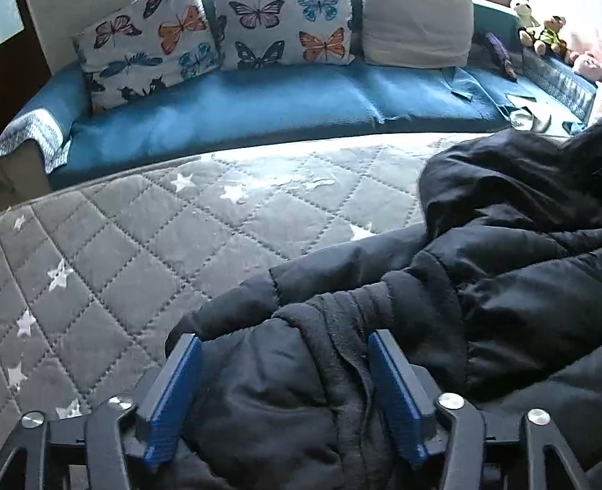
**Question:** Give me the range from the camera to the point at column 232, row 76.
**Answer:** 45.8in

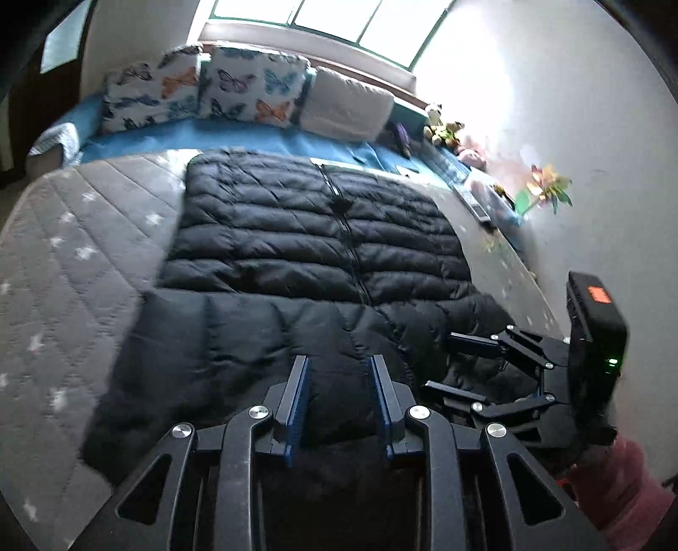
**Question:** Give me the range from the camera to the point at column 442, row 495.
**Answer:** 1.7in

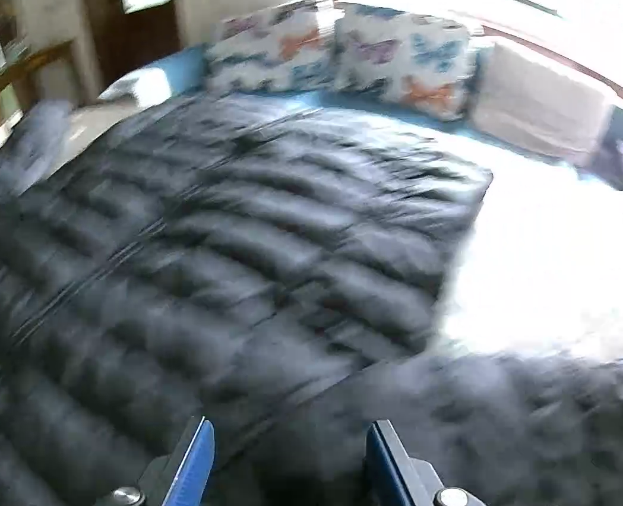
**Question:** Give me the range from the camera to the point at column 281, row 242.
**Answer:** 10.4in

